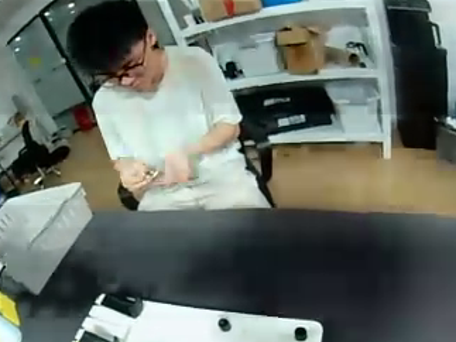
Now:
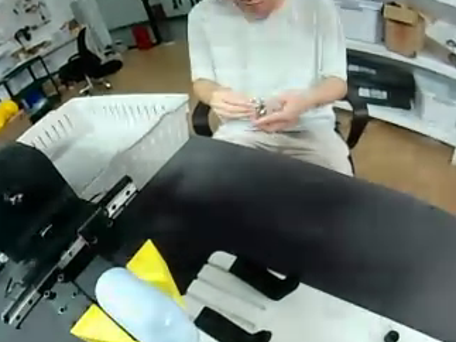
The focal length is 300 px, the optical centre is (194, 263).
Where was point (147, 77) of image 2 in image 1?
[92, 158]
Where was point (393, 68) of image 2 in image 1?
[303, 89]
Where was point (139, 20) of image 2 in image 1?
[77, 102]
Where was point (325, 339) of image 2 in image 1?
[173, 340]
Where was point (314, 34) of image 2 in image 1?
[199, 91]
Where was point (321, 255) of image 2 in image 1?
[175, 280]
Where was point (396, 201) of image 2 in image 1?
[245, 218]
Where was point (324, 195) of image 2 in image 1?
[183, 234]
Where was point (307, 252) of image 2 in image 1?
[165, 281]
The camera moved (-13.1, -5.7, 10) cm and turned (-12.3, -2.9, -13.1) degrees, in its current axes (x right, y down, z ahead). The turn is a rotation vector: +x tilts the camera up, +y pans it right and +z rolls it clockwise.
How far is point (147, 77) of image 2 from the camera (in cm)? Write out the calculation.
Same point in image 1: (92, 158)
Lens distortion: too large to triangulate
Depth ≈ 273.4 cm
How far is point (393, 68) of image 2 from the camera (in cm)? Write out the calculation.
Same point in image 1: (303, 89)
Lens distortion: too large to triangulate
Depth ≈ 119.7 cm
